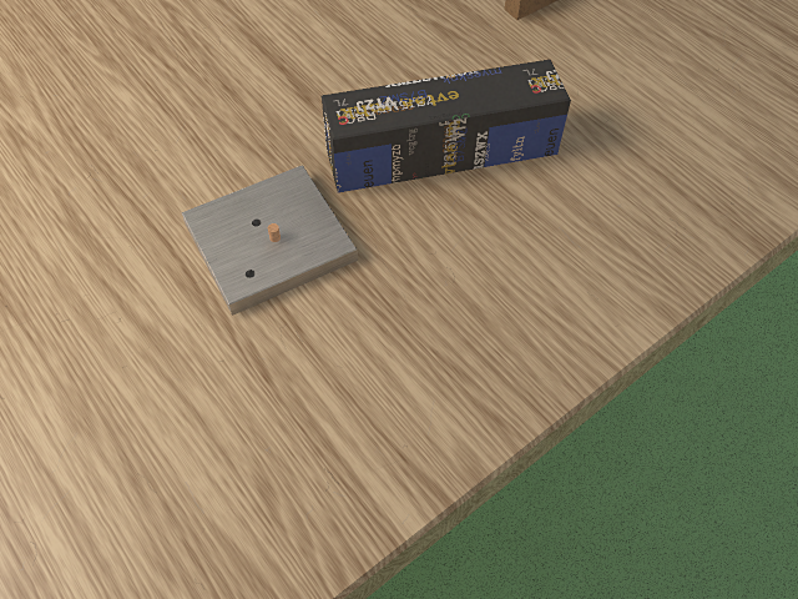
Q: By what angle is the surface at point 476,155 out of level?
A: around 90 deg
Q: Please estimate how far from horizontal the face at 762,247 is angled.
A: around 1 deg
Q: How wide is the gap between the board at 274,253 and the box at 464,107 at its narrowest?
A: around 0.9 cm
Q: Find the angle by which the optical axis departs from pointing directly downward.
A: around 33 deg
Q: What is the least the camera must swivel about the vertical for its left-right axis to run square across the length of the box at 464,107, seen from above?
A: around 76 deg
